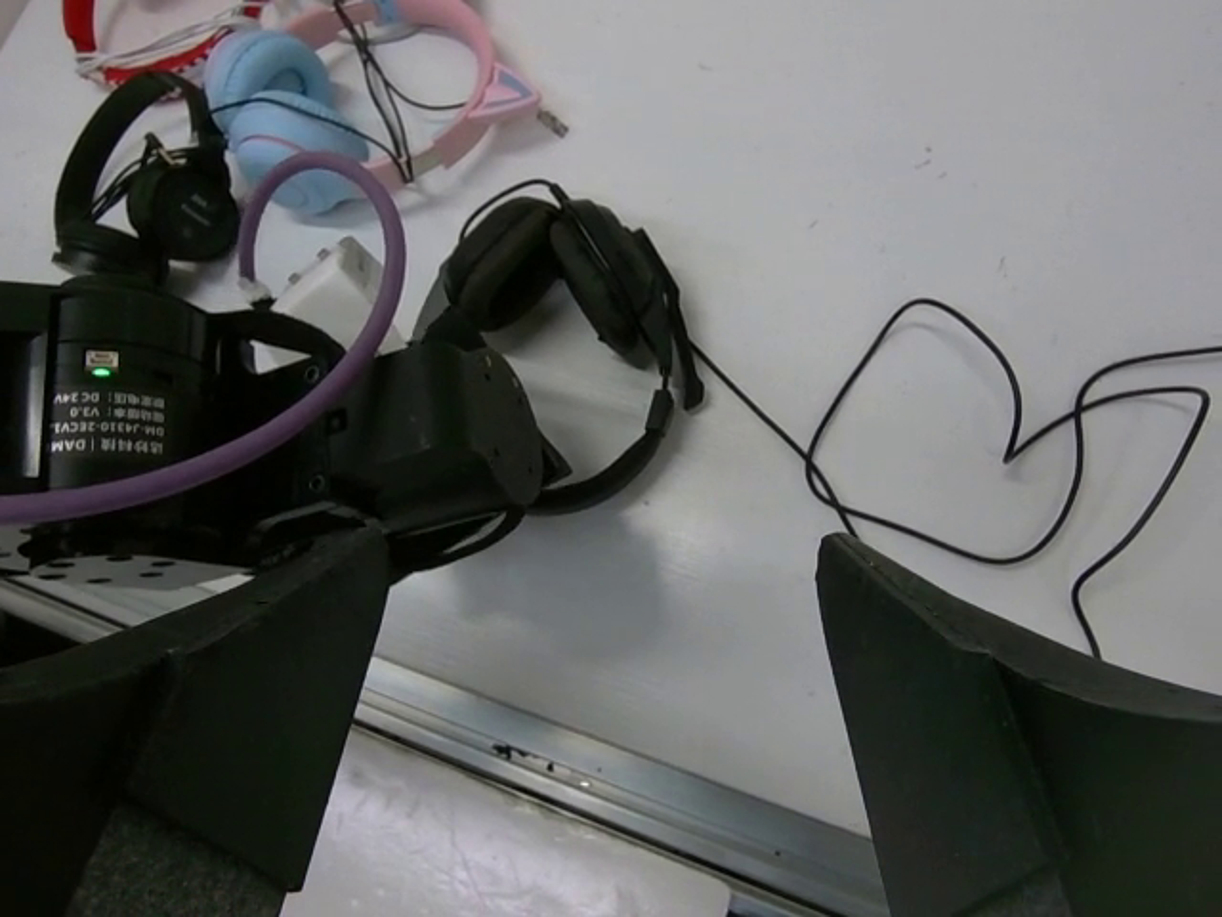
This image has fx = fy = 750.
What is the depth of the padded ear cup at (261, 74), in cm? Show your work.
Actual size ≈ 8.2 cm
Edge pixels: (204, 90), (319, 59)
Size in pixels = sqrt((319 - 204)^2 + (90 - 59)^2) = 119 px
Distance from the camera = focal length * actual size / size in pixels = 750 * 8.2 / 119 = 51.7 cm
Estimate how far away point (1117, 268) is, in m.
0.44
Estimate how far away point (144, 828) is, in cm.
7.6
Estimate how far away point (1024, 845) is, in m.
0.07
